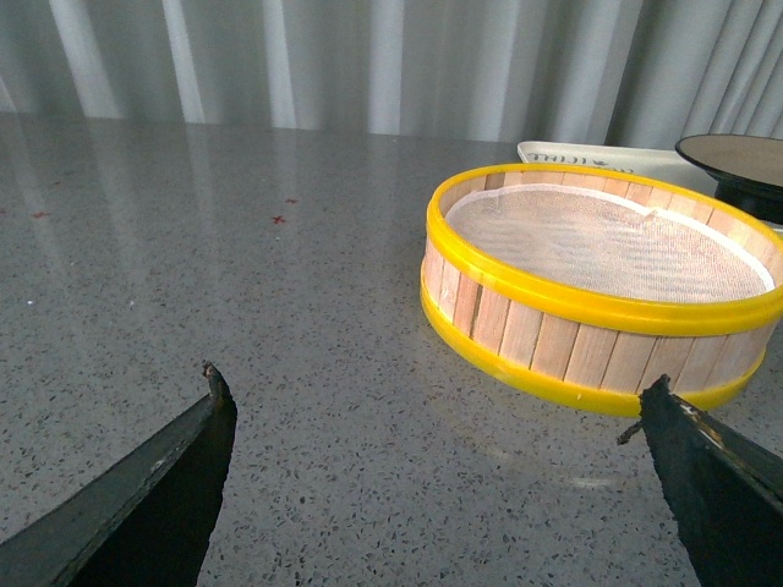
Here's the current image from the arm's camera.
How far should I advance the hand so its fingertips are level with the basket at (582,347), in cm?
11.3
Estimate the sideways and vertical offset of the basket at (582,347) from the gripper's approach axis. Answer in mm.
right by 83; down by 67
